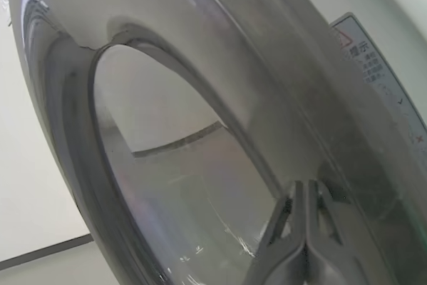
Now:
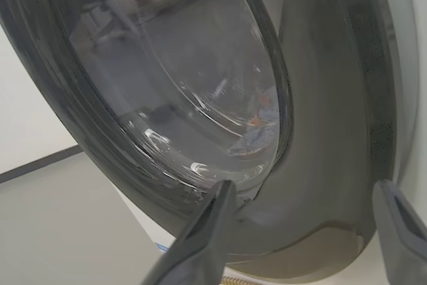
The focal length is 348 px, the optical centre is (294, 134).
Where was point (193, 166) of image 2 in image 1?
out of view
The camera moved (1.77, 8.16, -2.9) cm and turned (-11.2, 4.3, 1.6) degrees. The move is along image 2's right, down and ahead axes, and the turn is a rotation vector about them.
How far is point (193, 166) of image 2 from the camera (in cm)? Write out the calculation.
Match in image 1: out of view, so can't triangulate
Depth ≈ 41.1 cm
